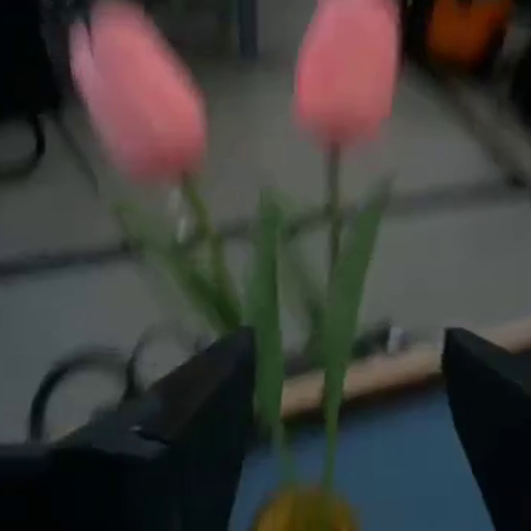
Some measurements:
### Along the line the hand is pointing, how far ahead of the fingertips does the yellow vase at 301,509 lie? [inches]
3.4in

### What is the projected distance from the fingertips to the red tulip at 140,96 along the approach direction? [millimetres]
40mm

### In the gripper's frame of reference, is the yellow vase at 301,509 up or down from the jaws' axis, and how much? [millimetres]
down 140mm

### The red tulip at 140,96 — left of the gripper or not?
yes

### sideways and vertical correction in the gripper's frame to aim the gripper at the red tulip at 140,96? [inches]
left 2.2in, up 2.2in

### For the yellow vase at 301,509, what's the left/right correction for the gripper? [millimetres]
left 16mm

